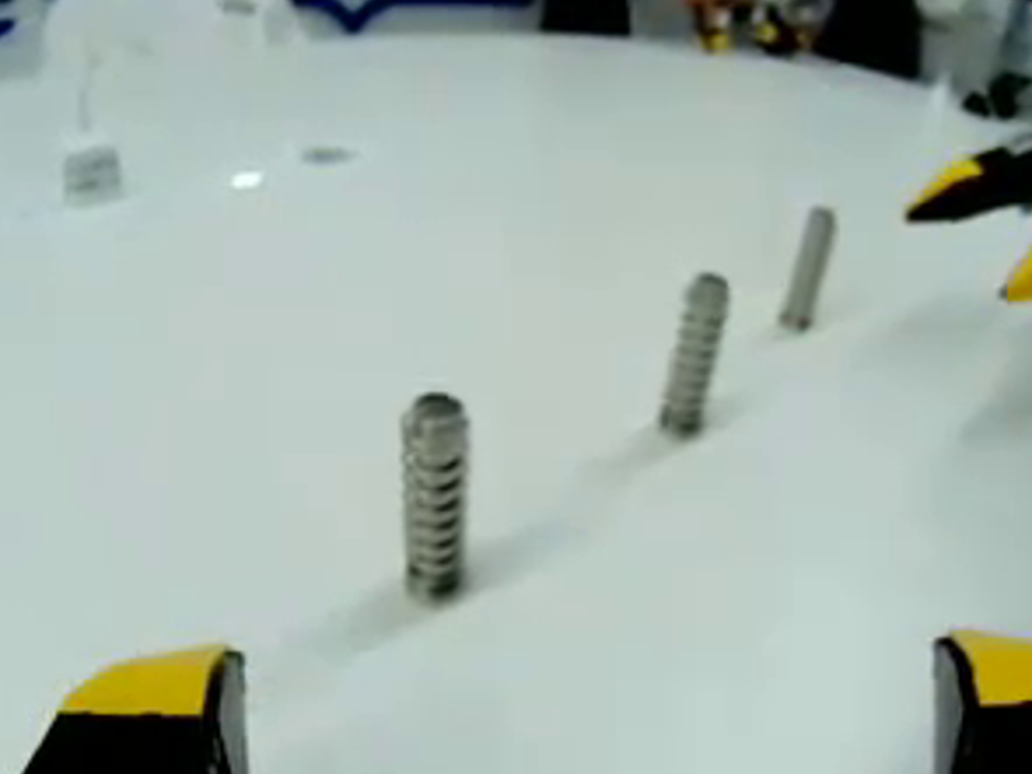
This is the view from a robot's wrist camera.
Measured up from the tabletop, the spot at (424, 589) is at 0 cm.
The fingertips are 5 cm off the tabletop.
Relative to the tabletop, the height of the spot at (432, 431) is 5 cm.
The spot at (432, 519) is 3 cm above the tabletop.
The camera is 15 cm above the tabletop.
